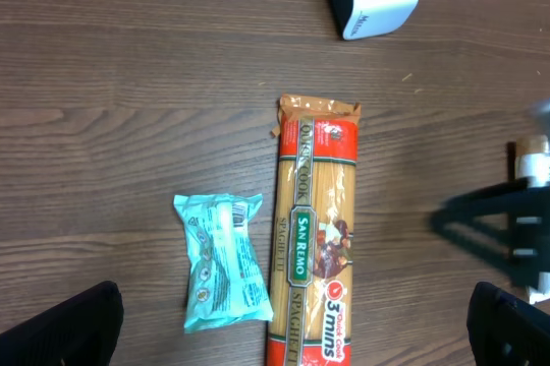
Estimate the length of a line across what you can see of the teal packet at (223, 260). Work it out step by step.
Real size ~ 12.4 cm
Edge pixels: (218, 194), (229, 324)
Size in pixels = sqrt((229 - 218)**2 + (324 - 194)**2) = 130 px
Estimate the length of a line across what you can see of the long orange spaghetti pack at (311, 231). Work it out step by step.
Real size ~ 8.0 cm
Edge pixels: (274, 230), (352, 233)
Size in pixels = sqrt((352 - 274)**2 + (233 - 230)**2) = 78 px
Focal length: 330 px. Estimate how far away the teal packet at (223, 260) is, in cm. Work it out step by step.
Distance = focal length * real size / size in pixels = 330 * 12.4 / 130 = 31.5 cm
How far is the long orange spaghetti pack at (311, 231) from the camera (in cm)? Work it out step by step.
Distance = focal length * real size / size in pixels = 330 * 8.0 / 78 = 33.8 cm
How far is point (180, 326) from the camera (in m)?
0.320
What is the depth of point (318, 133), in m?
0.351
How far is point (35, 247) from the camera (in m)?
0.298
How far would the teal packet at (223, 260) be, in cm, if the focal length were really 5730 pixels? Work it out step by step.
Distance = focal length * real size / size in pixels = 5730 * 12.4 / 130 = 546.6 cm
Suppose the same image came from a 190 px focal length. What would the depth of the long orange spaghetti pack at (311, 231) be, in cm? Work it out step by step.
Distance = focal length * real size / size in pixels = 190 * 8.0 / 78 = 19.5 cm
